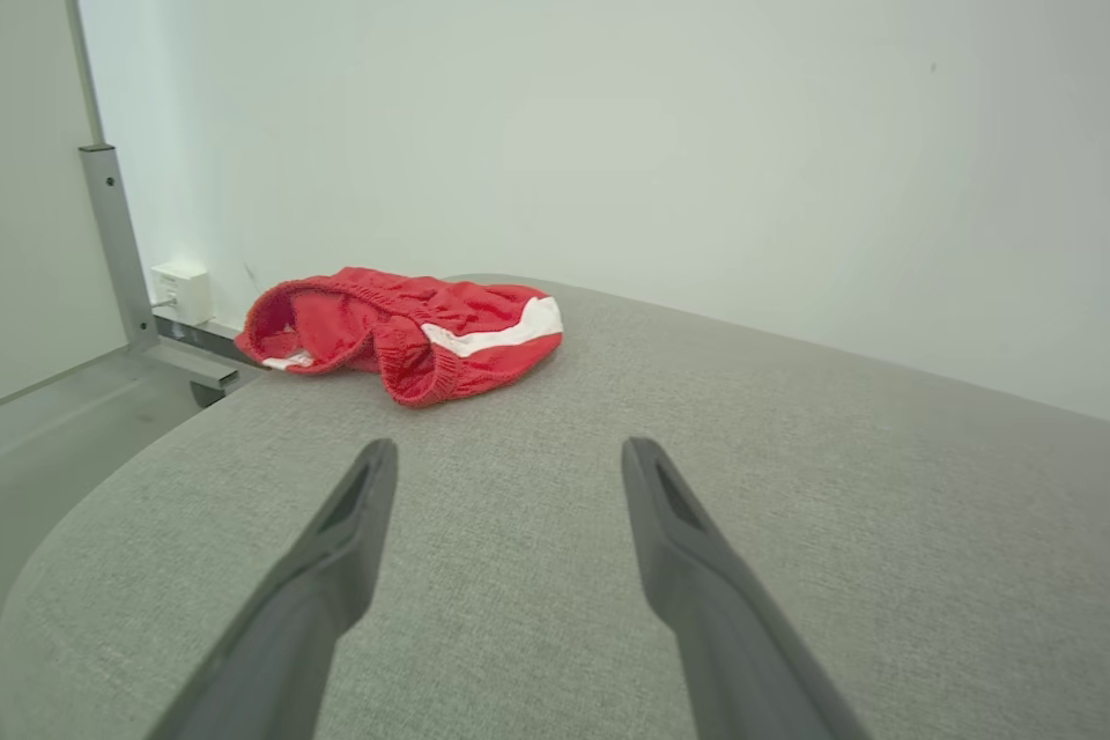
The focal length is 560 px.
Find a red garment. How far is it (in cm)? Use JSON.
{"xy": [449, 339], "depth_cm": 35.6}
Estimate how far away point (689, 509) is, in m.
0.088
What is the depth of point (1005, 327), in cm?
58.9
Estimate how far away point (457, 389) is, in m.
0.341
